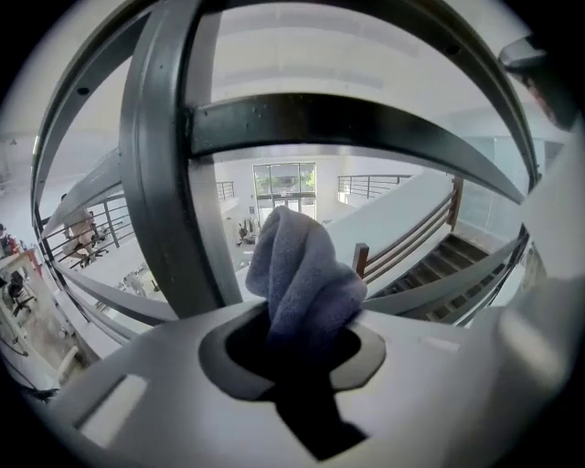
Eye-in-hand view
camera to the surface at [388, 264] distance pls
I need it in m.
The camera is 1.677m from the surface at [388, 264].
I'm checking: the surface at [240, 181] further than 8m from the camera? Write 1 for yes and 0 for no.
0
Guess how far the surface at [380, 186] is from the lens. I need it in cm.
I'd estimate 335.1cm.
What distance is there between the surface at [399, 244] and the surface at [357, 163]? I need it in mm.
4190mm or so.
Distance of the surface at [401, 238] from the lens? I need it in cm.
The surface at [401, 238] sits about 155.4cm away.
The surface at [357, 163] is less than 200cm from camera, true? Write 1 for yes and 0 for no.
0
